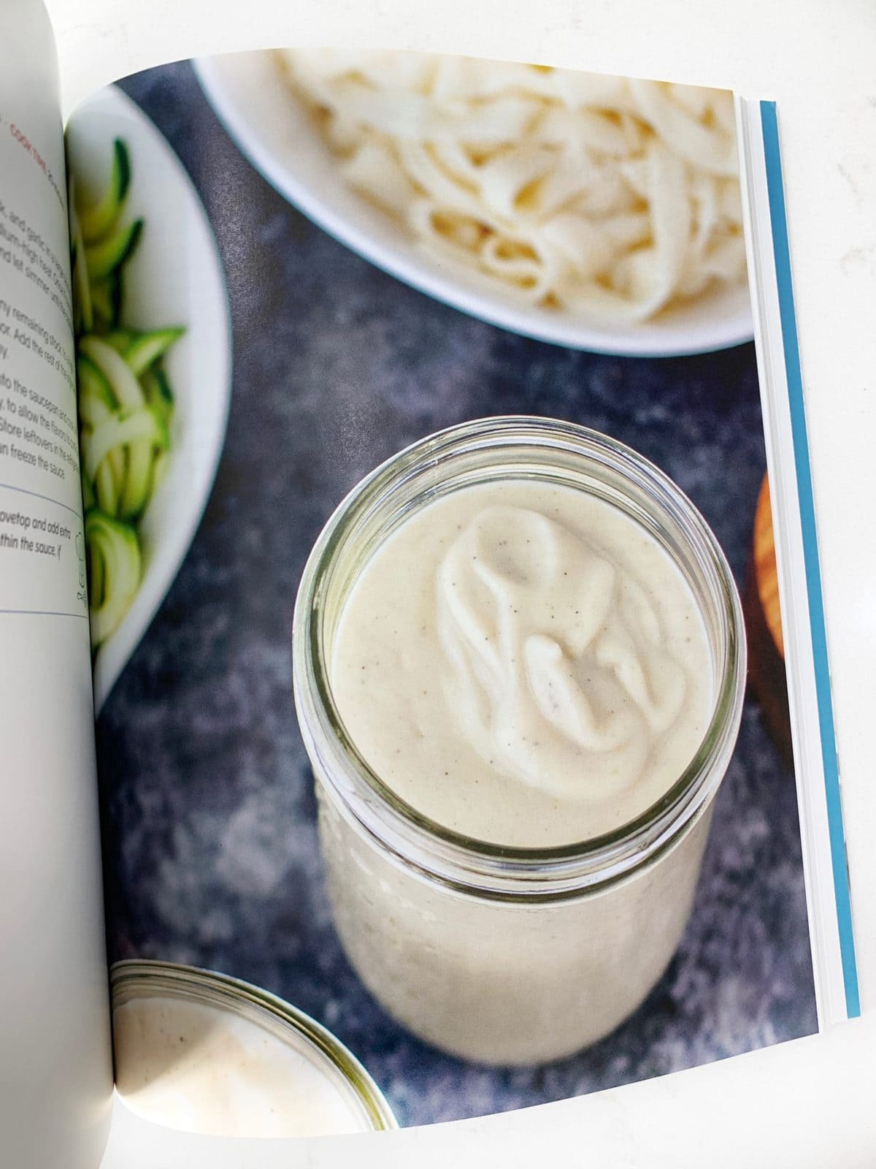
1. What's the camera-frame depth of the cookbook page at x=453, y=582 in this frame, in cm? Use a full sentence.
The cookbook page at x=453, y=582 appears at a camera distance of 25.6 cm.
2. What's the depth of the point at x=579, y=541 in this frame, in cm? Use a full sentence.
The point at x=579, y=541 appears at a camera distance of 26.3 cm.
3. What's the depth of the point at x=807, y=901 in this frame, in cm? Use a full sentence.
The point at x=807, y=901 appears at a camera distance of 27.4 cm.
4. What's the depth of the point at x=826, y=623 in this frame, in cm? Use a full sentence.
The point at x=826, y=623 appears at a camera distance of 28.1 cm.
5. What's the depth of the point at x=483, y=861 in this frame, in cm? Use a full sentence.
The point at x=483, y=861 appears at a camera distance of 25.3 cm.
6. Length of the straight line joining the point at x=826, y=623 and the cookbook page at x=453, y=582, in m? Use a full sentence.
The segment joining the point at x=826, y=623 and the cookbook page at x=453, y=582 has a length of 0.098 m.
